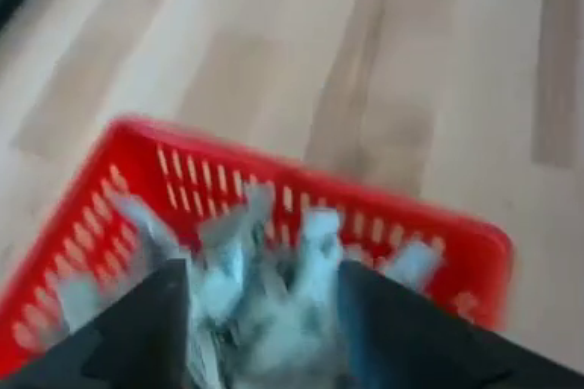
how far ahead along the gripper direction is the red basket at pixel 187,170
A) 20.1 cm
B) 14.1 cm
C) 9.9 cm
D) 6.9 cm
C
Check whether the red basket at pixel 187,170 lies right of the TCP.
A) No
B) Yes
A
